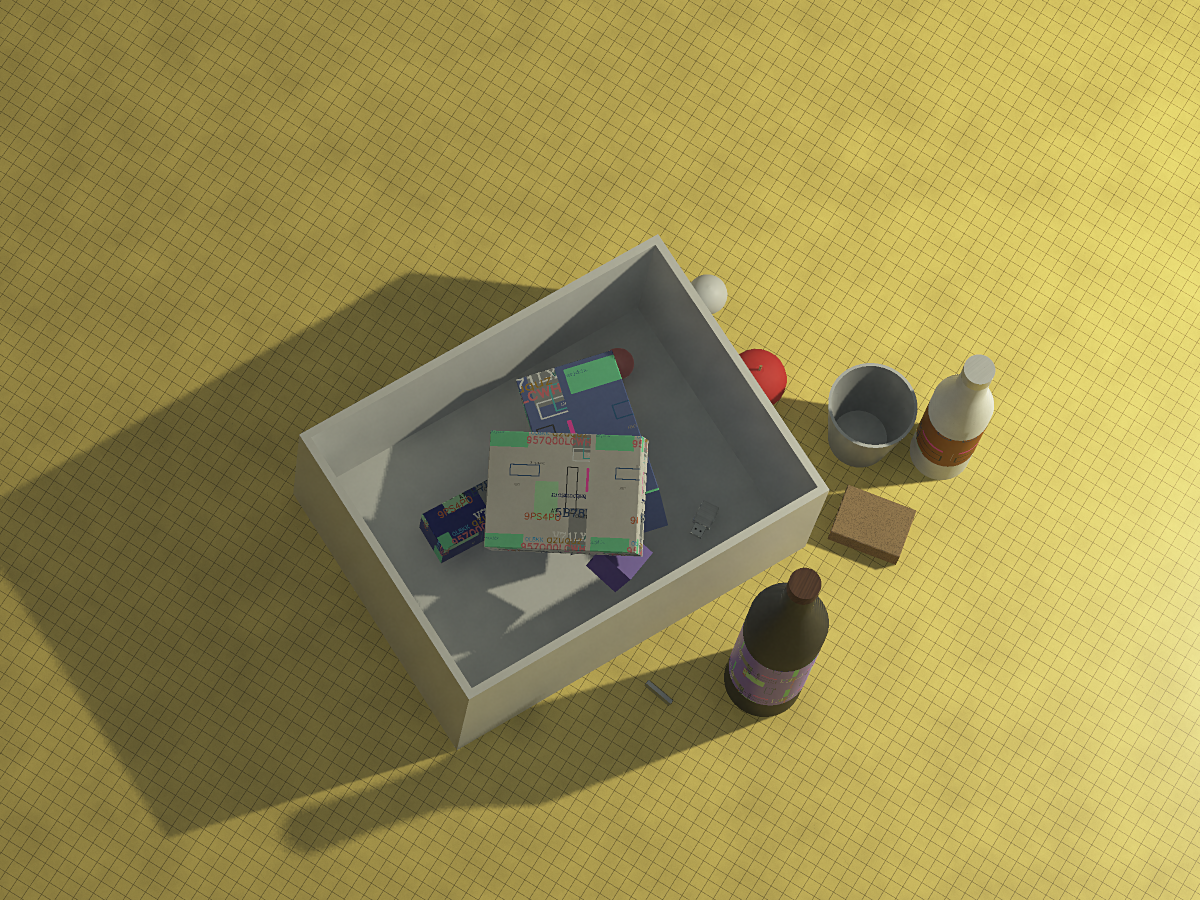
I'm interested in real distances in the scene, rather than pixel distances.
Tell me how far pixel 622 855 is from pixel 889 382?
0.530 meters

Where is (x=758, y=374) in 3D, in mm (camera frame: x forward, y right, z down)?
(4616, 154, -73)

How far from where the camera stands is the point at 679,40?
478.8cm

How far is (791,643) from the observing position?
436.6 centimetres

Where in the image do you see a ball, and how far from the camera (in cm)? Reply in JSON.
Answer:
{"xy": [711, 291], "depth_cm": 465.7}

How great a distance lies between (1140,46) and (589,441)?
2.635ft

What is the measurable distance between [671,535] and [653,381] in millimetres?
160

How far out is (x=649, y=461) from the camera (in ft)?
14.712

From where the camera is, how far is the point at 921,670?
458.9 cm

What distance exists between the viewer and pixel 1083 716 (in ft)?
15.054

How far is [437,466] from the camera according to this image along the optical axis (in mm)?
4608

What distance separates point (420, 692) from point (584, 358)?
0.380 m

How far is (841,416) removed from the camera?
15.303 feet

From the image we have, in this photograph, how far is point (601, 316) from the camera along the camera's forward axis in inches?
182.52

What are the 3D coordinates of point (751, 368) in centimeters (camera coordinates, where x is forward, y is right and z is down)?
(461.8, 14.7, -7.9)
